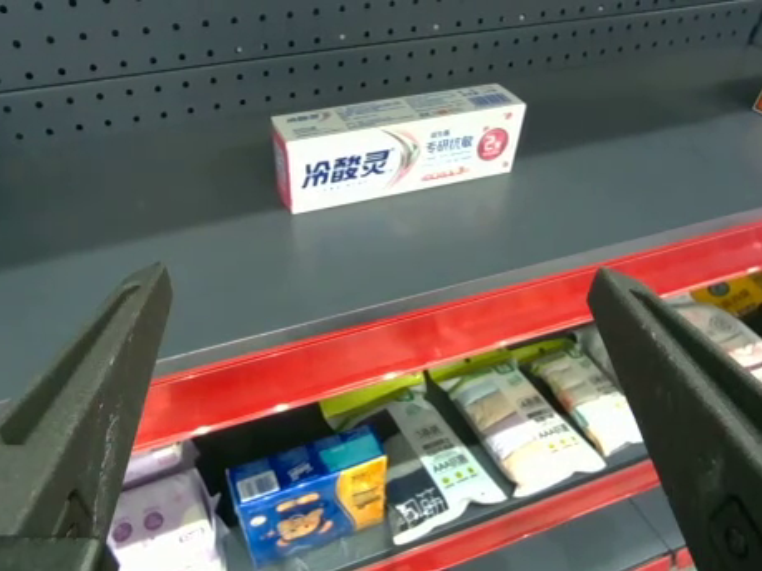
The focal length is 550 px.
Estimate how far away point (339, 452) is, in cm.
58.0
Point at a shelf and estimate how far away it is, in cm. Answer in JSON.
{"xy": [228, 264], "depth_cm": 37.3}
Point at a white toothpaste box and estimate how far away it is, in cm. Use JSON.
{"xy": [397, 148], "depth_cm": 40.6}
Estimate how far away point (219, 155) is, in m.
0.49
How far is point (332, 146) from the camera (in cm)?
38.7
